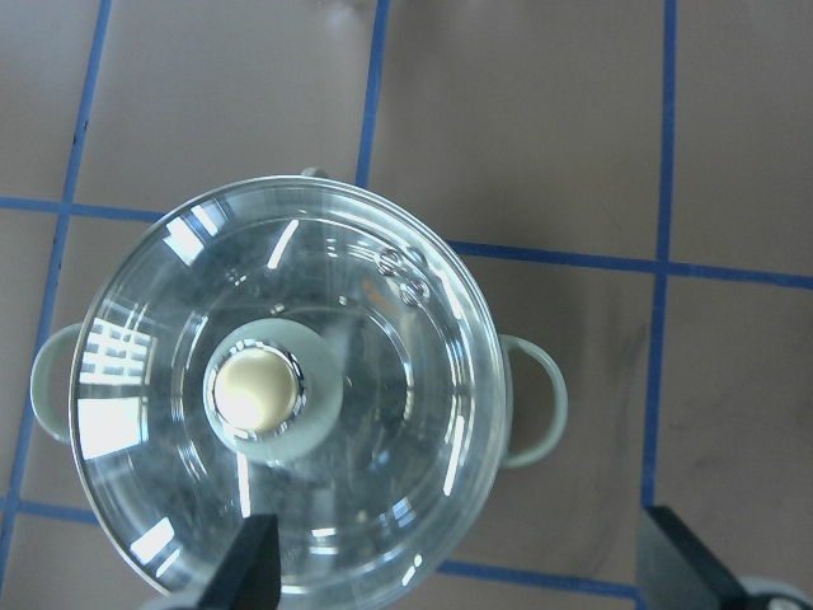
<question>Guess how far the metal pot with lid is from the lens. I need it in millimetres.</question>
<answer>285</answer>
